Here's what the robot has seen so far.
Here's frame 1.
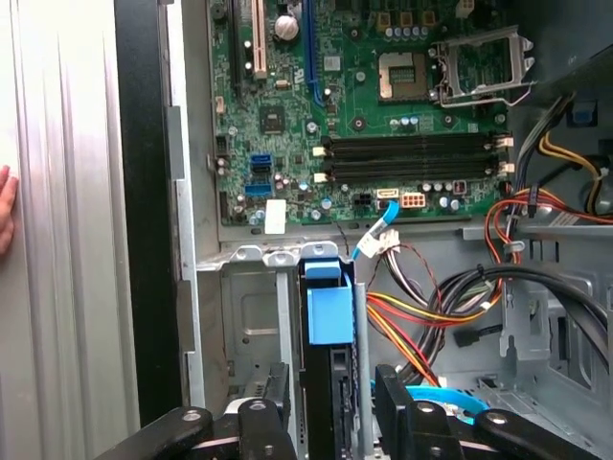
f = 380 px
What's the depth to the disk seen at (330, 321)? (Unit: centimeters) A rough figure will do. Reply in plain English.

It's roughly 18 cm from the lens.

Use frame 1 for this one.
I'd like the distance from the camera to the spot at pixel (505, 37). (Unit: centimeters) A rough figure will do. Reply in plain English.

30 cm or so.

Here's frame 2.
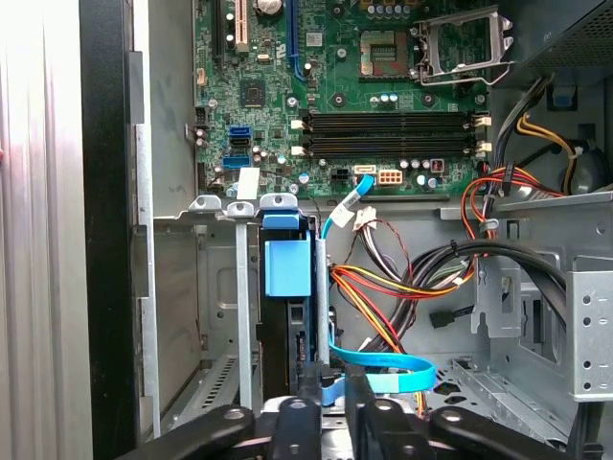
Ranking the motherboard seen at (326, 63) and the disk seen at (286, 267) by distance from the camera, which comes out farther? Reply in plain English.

The motherboard.

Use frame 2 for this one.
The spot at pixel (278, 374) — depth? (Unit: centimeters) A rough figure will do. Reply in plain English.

18 cm, roughly.

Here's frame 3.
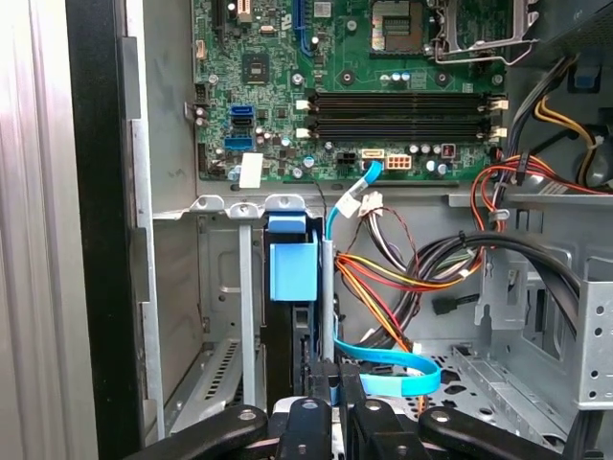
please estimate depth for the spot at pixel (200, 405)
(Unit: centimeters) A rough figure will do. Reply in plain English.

Roughly 22 cm.

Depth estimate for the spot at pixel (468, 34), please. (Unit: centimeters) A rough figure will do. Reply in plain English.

29 cm or so.

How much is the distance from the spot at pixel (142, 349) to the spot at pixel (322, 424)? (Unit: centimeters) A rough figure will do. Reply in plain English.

Around 10 cm.

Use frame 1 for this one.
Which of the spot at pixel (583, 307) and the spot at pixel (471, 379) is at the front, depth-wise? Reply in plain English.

The closer one is the spot at pixel (583, 307).

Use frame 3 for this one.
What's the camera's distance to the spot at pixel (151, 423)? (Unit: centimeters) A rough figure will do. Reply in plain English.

Depth: 17 cm.

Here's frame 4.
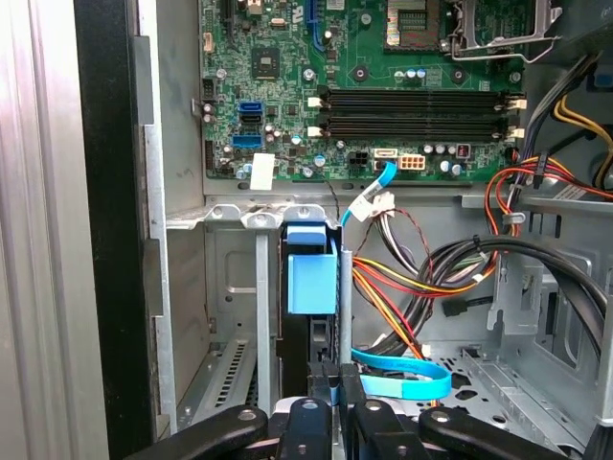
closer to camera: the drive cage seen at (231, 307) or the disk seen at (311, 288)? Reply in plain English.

The disk, it seems.

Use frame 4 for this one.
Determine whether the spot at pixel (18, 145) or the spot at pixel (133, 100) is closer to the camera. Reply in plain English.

The spot at pixel (133, 100), I think.

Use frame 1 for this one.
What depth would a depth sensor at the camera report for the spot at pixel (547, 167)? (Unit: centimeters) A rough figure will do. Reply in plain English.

32 cm.

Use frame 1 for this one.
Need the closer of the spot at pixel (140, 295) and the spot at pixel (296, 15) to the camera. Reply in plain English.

The spot at pixel (140, 295), it seems.

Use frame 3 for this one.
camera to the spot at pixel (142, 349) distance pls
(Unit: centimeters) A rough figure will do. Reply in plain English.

About 16 cm.

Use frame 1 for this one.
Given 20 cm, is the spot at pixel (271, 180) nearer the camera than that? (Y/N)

N

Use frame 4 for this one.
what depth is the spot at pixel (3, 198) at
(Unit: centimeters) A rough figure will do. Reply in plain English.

It's 31 cm away.

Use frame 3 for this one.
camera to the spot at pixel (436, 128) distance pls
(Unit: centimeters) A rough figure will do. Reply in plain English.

Roughly 30 cm.

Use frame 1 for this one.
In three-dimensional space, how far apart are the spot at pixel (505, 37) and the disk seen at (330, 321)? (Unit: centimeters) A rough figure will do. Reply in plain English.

My estimate is 27 cm.

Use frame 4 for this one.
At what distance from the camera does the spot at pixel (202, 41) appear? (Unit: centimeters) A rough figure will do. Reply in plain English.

Looks like 28 cm.

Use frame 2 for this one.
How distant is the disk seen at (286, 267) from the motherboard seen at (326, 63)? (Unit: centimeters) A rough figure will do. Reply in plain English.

Close to 21 cm.

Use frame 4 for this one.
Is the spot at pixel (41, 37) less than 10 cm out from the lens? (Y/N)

N

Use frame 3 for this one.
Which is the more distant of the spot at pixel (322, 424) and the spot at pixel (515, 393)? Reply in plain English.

The spot at pixel (515, 393), I'd say.

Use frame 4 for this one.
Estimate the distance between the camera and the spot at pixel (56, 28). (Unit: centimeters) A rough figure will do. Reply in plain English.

Close to 29 cm.

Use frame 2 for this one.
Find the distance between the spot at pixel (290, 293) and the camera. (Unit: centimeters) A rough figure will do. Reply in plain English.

Estimated at 18 cm.

